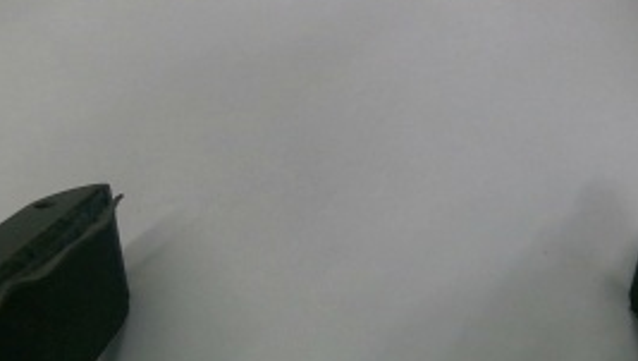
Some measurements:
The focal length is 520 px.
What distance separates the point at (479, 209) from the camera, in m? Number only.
0.101
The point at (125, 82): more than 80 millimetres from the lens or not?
Yes
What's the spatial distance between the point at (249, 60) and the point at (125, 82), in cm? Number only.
2.8
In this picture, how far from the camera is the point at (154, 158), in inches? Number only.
4.3
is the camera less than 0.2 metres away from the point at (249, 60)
Yes
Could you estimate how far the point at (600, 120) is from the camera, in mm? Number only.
109
